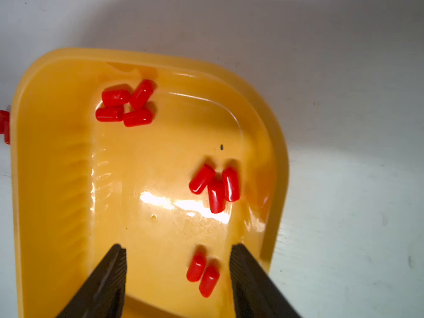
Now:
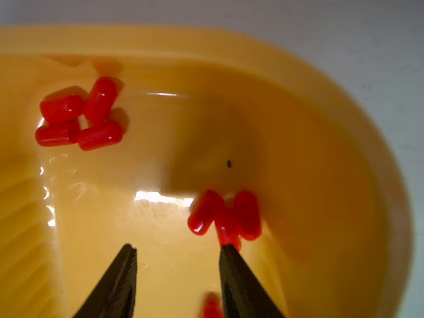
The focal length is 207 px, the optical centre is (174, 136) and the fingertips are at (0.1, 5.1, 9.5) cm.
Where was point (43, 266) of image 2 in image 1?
[83, 208]
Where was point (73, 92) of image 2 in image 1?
[124, 87]
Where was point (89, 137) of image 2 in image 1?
[130, 118]
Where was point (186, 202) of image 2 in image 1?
[189, 171]
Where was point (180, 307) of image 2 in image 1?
[177, 255]
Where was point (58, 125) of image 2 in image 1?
[111, 108]
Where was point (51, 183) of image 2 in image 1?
[100, 147]
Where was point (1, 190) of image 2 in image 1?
[68, 147]
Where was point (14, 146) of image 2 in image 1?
[80, 119]
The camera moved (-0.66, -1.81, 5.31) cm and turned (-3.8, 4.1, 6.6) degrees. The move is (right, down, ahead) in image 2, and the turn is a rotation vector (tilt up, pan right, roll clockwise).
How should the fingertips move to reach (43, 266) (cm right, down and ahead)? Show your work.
Same point in image 1: (83, 208)
Lens distortion: small
With the camera's turn undone = (83, 208) rotated by (3.8, -4.1, -6.6) degrees = (75, 206)
Parallax in y = 206 - 266 = -60 px
Pixels from centre = 206 - 136 = 70 px
Depth = (focal length × move down - pixels from centre × move ahead) / parallax = (207 × (-1.81) - 70 × 5.31) / (-60) = (-374.67 - 371.7) / (-60) = -746.37 / (-60) = 12.4 cm
Right of the camera ≈ -7.8 cm
Down from the camera ≈ 7.3 cm
Offset = (right, down, depth) - fingertips = (-7.8, 7.3, 12.4) - (0.1, 5.1, 9.5) = (-7.9, 2.2, 2.9) cm
Between the fingers? no
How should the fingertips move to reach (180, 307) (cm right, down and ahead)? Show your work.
Same point in image 1: (177, 255)
Lens distortion: small
With the camera's turn undone = (177, 255) rotated by (3.8, -4.1, -6.6) degrees = (175, 237)
Parallax in y = 237 - 307 = -70 px
Pixels from centre = 237 - 136 = 101 px
Depth = (focal length × move down - pixels from centre × move ahead) / parallax = (207 × (-1.81) - 101 × 5.31) / (-70) = (-374.67 - 536.31) / (-70) = -910.98 / (-70) = 13.0 cm
Right of the camera ≈ 0.4 cm
Down from the camera ≈ 10.0 cm
Offset = (right, down, depth) - fingertips = (0.4, 10.0, 13.0) - (0.1, 5.1, 9.5) = (0.3, 4.9, 3.5) cm
Between the fingers? no
